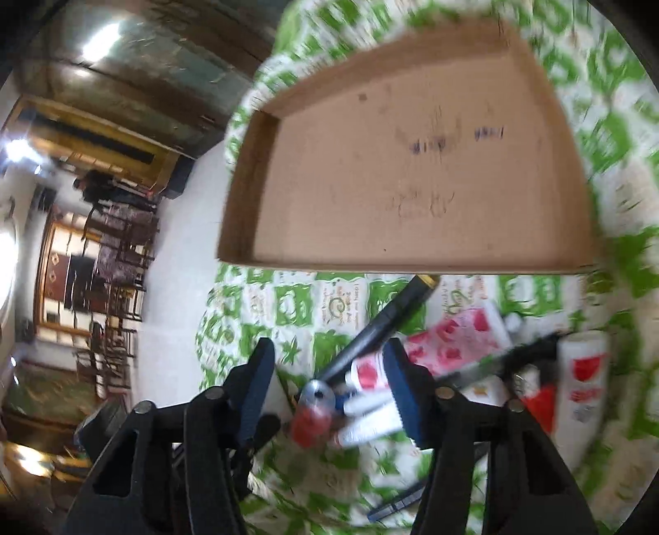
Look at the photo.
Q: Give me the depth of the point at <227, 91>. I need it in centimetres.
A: 121.7 cm
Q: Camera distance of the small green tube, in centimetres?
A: Not in frame
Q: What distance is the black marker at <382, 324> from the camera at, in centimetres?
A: 16.1 cm
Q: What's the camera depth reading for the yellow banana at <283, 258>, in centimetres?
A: Not in view
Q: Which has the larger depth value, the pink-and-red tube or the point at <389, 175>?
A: The point at <389, 175>
